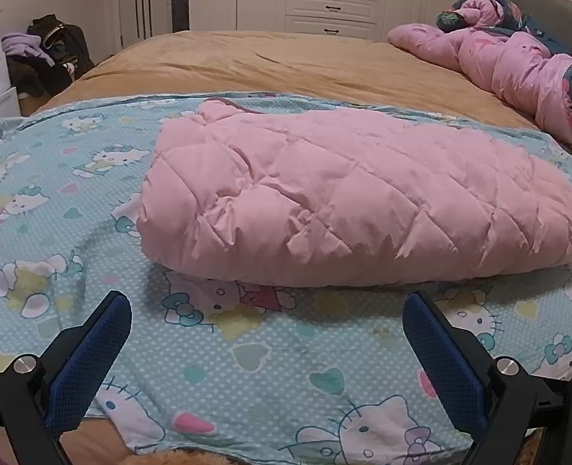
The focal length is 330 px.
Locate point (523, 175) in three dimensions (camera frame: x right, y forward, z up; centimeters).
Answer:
(31.1, 35.1, 6.5)

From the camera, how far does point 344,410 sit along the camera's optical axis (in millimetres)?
233

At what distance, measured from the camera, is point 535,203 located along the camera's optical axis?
1.003ft

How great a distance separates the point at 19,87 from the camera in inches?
44.28

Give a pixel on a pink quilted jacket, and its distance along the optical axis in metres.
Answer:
(353, 200), 0.277 metres

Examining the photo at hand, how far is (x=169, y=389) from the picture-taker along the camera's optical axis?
0.225 metres

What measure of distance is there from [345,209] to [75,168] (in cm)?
42.1

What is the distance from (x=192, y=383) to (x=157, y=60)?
1084mm

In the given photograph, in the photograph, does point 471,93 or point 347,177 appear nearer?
point 347,177

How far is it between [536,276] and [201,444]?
0.410 meters

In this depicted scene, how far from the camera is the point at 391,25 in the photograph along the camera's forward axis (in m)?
2.383

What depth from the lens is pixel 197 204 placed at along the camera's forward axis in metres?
0.261

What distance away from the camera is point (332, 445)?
213 mm

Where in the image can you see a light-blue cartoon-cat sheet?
(266, 369)

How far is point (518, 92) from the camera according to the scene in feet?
2.860

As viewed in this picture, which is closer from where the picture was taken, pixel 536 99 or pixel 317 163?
pixel 317 163

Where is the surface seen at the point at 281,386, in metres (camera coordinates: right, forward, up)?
(-0.002, 0.242, -0.121)

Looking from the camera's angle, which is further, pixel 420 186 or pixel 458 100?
pixel 458 100

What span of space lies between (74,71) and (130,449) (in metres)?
2.085
